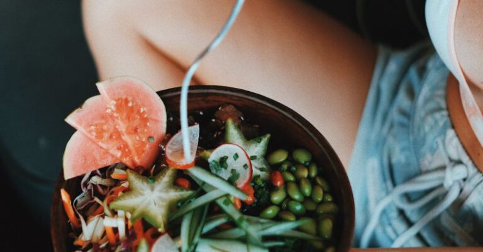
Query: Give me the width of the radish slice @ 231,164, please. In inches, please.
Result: 1.1 inches.
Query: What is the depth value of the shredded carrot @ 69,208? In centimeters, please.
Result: 38.3 centimeters.
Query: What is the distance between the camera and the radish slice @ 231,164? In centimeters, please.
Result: 39.9 centimeters.
